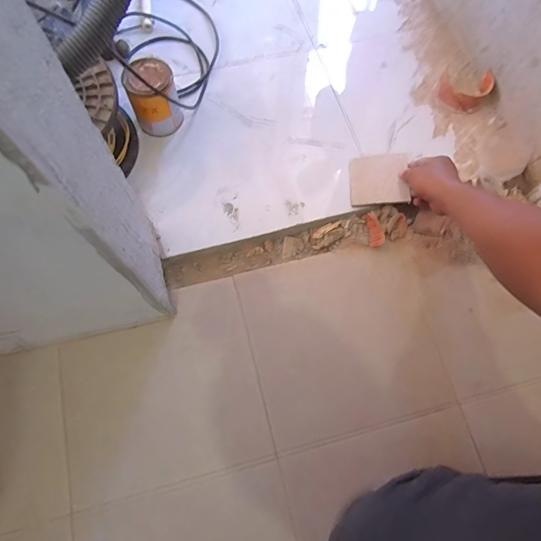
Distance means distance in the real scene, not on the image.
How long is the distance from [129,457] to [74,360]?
0.174 m

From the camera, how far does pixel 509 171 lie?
0.751 meters

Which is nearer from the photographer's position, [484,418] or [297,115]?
[484,418]

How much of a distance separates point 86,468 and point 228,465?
0.709 ft

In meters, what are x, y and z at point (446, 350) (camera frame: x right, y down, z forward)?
(0.296, 0.135, 0.624)

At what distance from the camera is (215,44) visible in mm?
794

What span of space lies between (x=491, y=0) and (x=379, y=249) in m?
0.546

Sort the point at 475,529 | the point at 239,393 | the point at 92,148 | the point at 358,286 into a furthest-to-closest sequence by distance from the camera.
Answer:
the point at 358,286
the point at 239,393
the point at 92,148
the point at 475,529

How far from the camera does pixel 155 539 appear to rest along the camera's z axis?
1.764 ft

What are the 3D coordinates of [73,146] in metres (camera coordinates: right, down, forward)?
(-0.162, -0.102, 0.304)

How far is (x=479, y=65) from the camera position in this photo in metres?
0.782

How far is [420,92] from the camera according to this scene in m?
0.769

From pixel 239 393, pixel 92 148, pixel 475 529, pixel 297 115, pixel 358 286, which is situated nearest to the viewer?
pixel 475 529

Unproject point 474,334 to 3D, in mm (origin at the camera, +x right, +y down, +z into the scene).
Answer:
(348, 109, 634)

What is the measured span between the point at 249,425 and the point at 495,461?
0.380 metres

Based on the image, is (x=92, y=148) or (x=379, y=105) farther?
(x=379, y=105)

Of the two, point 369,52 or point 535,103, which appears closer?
point 535,103

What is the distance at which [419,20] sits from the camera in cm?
85.4

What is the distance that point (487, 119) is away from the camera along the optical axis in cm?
75.3

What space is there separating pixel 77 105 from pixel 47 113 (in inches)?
4.18

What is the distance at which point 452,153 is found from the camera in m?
0.721

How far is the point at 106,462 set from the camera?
0.564 metres

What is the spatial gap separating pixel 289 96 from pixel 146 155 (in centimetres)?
31.1
